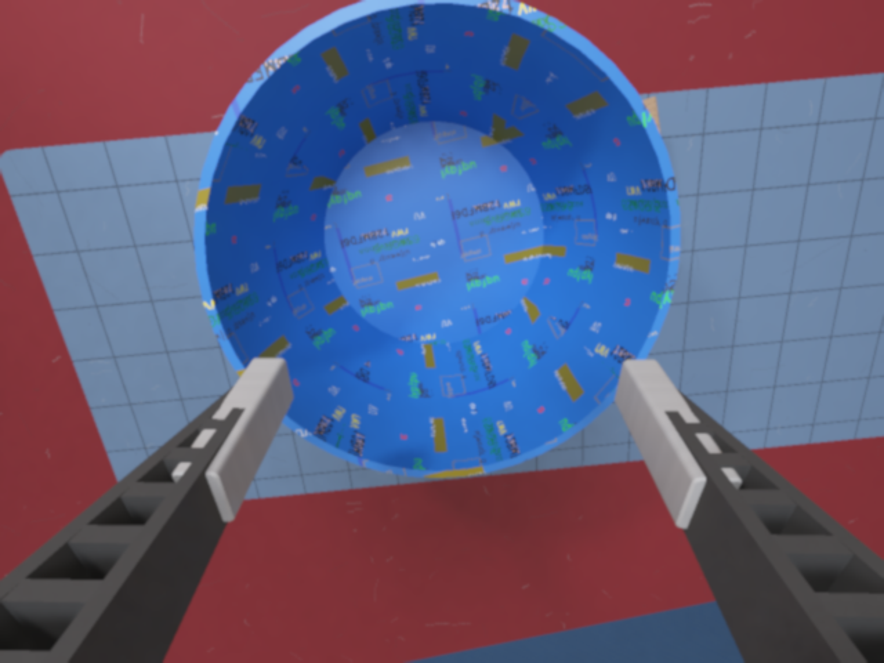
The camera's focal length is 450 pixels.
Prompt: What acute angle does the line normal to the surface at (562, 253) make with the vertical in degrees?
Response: 71°

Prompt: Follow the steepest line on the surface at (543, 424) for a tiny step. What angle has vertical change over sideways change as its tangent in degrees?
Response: 87°

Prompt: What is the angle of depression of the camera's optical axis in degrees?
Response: 72°

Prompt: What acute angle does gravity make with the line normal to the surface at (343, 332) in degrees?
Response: 71°

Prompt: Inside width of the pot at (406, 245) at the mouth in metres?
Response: 0.172 m

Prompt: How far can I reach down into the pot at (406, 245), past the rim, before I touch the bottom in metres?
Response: 0.100 m

